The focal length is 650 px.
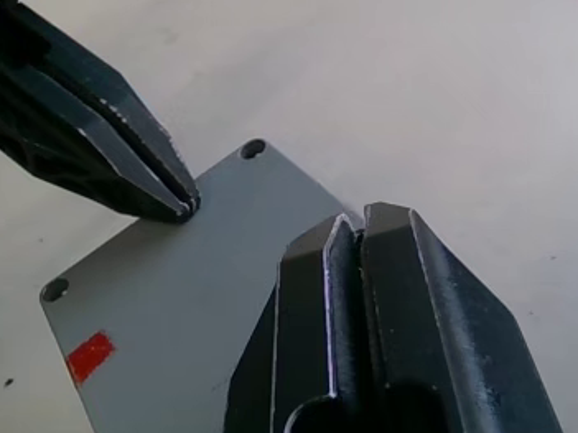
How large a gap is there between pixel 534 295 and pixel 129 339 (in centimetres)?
10.8

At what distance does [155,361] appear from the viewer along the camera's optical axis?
4.96 inches

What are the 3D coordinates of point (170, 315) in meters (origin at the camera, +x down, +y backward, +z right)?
(0.020, -0.132, -0.024)

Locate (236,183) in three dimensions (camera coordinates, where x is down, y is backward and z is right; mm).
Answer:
(-8, -150, -12)

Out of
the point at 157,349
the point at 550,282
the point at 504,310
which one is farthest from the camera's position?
the point at 550,282

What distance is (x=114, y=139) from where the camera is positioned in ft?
0.487

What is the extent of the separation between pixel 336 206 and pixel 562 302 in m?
0.077

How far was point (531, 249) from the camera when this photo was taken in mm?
185

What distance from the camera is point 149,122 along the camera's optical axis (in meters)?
0.153

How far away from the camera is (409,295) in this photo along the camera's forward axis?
0.070 meters

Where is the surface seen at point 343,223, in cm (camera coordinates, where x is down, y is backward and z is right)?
(0.1, -9.7, 0.8)

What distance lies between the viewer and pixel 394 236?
82 millimetres

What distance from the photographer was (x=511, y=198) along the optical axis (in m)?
0.200

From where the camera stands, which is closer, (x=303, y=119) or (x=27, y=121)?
(x=27, y=121)

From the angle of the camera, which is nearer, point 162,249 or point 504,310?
point 504,310

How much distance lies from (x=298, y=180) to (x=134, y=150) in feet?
0.132

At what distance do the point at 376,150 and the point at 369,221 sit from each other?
140 millimetres

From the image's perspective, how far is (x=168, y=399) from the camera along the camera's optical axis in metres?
0.119

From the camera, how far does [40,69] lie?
0.492 feet

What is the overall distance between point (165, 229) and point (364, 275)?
7.9 centimetres

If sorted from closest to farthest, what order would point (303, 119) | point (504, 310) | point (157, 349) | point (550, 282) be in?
point (504, 310) → point (157, 349) → point (550, 282) → point (303, 119)

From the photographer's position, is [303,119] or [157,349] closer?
[157,349]
